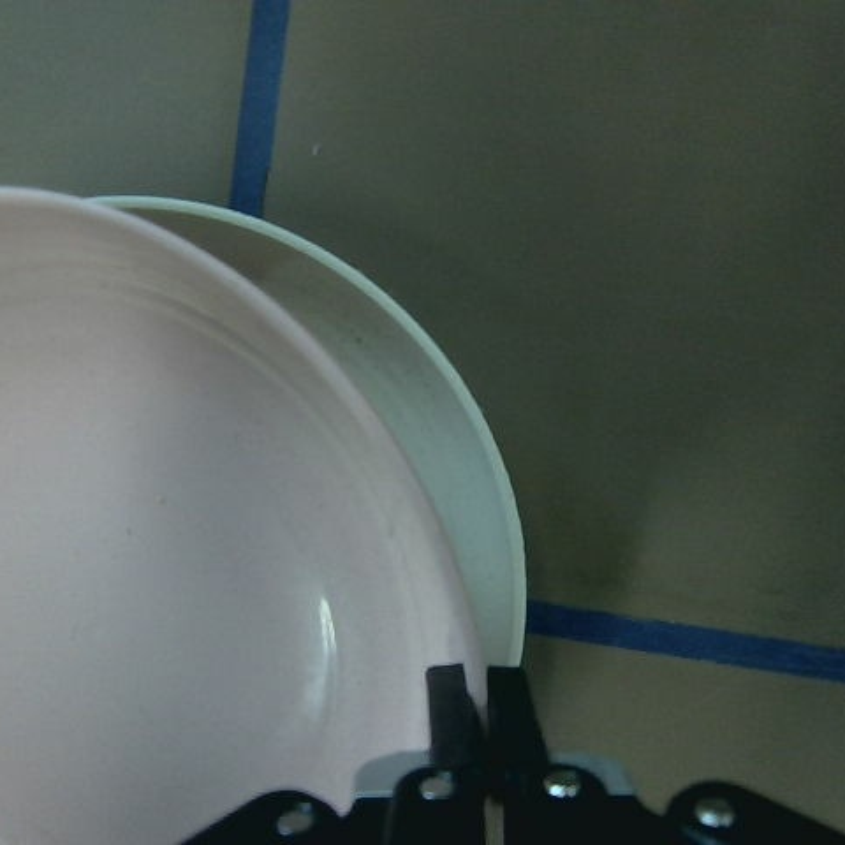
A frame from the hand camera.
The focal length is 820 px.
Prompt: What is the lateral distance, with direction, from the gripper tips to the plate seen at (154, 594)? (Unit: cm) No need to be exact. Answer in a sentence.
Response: With respect to the gripper tips, the lateral displacement of the plate seen at (154, 594) is 7 centimetres left.

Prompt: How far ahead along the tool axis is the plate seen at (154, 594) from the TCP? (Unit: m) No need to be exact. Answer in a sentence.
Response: For the fingertips to be even with the plate seen at (154, 594), the arm must advance 0.03 metres.

